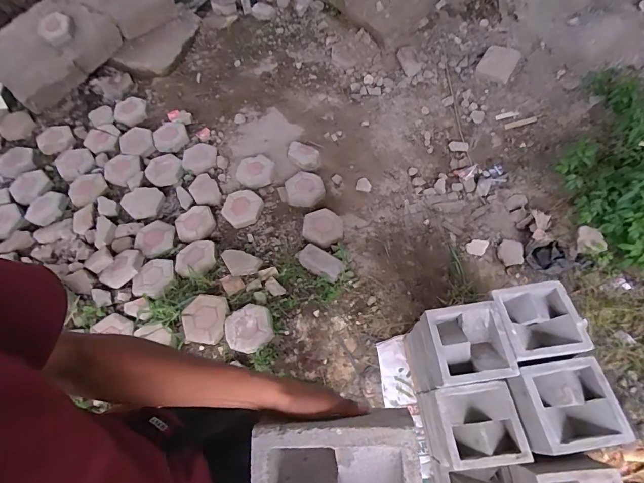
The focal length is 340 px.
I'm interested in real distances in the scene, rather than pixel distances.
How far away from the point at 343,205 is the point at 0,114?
210.3 centimetres

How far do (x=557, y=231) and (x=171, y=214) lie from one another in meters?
1.89

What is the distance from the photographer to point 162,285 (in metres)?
1.59

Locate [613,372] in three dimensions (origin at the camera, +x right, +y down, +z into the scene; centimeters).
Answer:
(110.1, 49.4, 129.3)

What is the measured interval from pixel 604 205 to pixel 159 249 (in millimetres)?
2020

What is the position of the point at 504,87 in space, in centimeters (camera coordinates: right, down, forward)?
(112.7, -95.2, 211.4)

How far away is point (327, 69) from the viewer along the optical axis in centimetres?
230.9

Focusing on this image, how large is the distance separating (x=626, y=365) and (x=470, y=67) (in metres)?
1.87

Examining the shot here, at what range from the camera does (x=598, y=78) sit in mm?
1832

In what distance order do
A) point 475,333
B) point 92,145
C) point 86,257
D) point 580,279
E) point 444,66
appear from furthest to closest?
1. point 444,66
2. point 92,145
3. point 86,257
4. point 580,279
5. point 475,333

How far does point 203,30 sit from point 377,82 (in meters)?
1.24

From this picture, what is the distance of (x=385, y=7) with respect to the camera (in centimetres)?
224.4

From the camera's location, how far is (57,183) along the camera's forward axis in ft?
6.27

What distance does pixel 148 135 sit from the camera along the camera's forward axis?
2.06 meters

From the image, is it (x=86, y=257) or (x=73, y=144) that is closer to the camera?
(x=86, y=257)

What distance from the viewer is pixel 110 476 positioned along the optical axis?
28.0 cm

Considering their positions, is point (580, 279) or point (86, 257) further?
point (86, 257)

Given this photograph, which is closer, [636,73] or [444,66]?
[636,73]

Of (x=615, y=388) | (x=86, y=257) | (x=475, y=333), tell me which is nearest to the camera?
(x=475, y=333)

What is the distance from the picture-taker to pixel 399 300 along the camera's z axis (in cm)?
150.6

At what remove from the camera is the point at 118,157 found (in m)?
1.97

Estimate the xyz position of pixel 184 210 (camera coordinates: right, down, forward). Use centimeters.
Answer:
(-73.6, -16.3, 182.5)

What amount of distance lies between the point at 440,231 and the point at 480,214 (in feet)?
0.77
